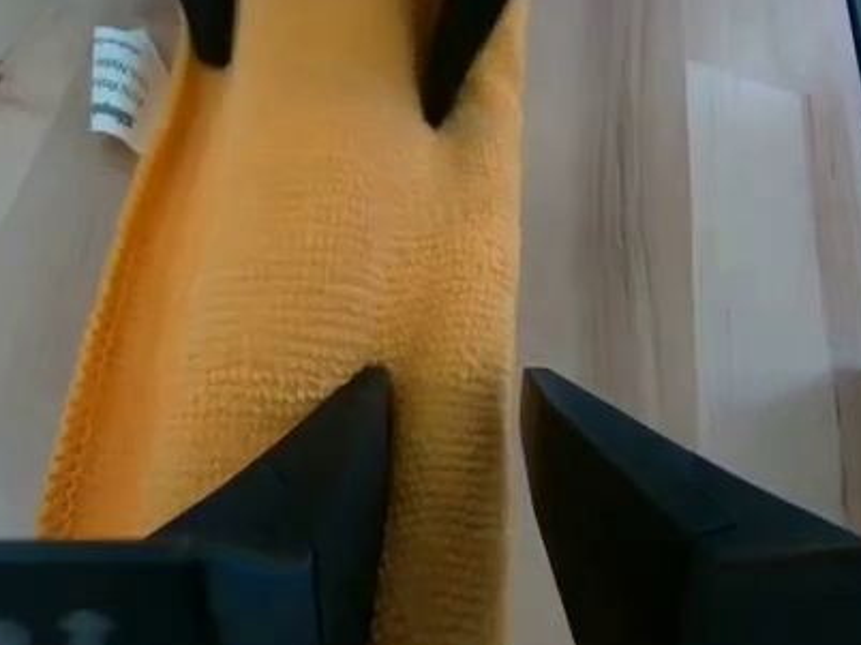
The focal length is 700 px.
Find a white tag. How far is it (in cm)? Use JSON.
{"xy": [127, 63], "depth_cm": 11.5}
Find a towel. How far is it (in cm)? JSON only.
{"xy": [318, 251], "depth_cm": 10.8}
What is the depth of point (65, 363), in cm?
9.8
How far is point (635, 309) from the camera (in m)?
0.120
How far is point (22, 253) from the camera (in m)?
0.101
